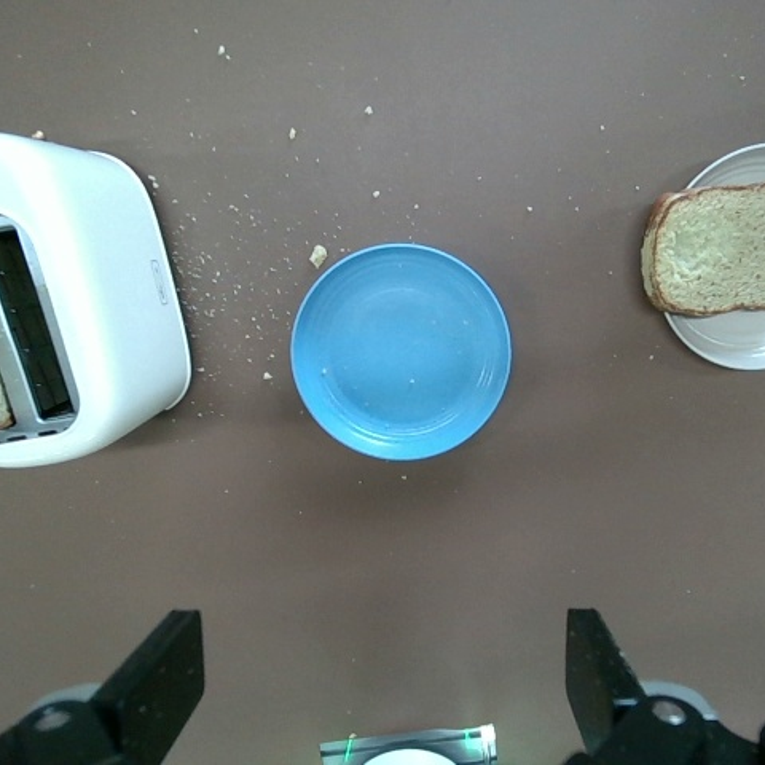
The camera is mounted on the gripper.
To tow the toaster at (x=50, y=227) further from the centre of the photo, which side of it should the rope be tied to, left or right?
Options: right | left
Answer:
left
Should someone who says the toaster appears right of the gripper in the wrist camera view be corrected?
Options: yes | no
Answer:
yes
